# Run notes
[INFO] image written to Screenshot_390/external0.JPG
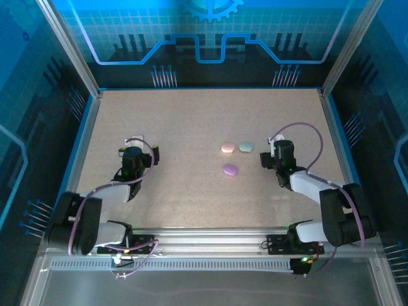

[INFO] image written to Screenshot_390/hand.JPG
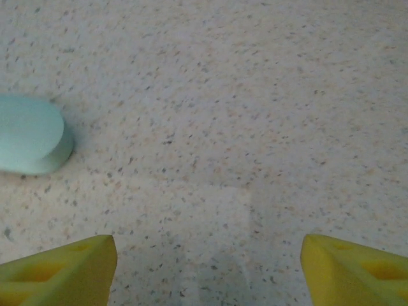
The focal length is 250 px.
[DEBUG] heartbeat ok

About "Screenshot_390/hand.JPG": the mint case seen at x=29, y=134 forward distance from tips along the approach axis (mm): 51
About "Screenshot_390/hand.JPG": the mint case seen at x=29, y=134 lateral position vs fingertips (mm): left: 93
